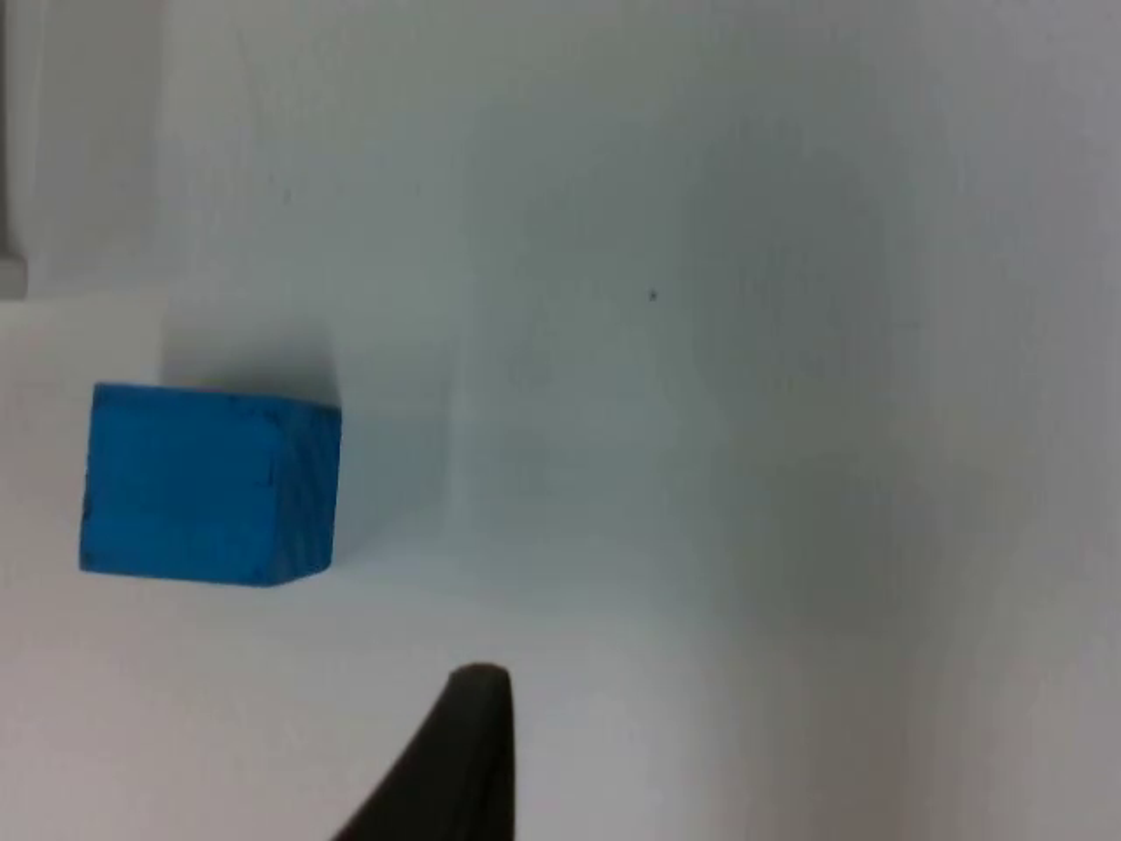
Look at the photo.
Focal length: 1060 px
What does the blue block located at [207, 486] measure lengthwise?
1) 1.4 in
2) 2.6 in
2) 2.6 in
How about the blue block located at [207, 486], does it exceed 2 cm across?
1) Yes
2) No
1) Yes
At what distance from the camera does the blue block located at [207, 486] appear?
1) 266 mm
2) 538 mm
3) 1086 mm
1) 266 mm
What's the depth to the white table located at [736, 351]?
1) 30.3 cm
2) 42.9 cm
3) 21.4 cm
1) 30.3 cm
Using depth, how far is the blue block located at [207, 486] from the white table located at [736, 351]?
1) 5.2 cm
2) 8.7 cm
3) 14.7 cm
3) 14.7 cm
